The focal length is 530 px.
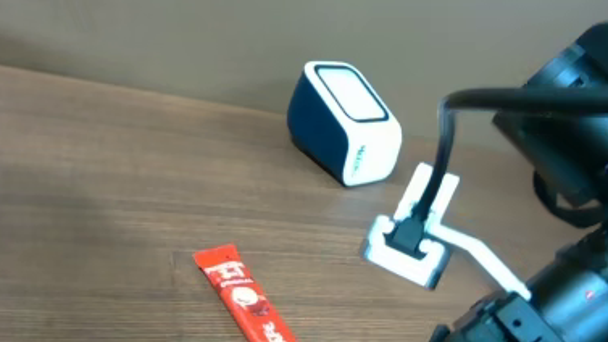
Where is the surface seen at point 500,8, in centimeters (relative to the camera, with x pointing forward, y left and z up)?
(67.9, -24.0, 19.7)

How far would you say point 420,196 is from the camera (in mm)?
251

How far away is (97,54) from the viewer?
0.563m

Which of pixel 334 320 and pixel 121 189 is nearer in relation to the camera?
pixel 334 320

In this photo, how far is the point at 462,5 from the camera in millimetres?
661

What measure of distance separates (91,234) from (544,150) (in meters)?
0.291

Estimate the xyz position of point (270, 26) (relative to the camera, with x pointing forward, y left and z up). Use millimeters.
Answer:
(605, 39, 161)

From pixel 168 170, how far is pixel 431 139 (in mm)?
418

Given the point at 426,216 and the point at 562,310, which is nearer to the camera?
the point at 562,310

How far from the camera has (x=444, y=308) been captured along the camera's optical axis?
0.423 metres

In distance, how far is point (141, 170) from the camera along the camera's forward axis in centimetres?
45.1

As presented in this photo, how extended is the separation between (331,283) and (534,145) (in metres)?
0.232

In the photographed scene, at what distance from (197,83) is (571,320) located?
50.4 centimetres

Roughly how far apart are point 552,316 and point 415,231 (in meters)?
0.069

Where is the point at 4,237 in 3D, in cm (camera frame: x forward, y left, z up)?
(32.8, 19.7, -4.3)

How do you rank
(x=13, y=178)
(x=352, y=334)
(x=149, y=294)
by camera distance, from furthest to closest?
(x=13, y=178)
(x=352, y=334)
(x=149, y=294)

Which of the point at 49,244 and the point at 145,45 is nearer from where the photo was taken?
the point at 49,244

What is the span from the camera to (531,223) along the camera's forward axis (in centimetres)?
62.2

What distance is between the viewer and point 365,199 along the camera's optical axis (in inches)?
21.24

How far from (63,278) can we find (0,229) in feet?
0.200

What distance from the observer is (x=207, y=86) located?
619 mm

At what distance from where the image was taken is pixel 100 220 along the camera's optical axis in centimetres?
37.5

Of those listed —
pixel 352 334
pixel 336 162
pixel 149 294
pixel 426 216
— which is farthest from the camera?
pixel 336 162
